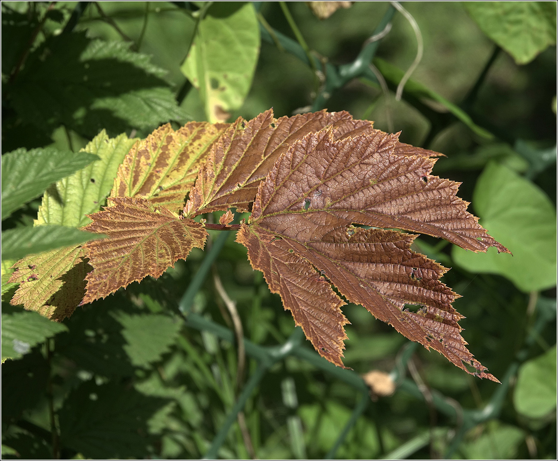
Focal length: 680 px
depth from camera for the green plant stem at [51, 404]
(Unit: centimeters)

25.5 centimeters.

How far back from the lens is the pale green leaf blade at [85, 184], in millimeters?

203 millimeters.

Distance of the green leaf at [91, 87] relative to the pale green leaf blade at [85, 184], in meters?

0.057 meters.

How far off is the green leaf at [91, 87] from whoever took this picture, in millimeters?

244 millimeters.

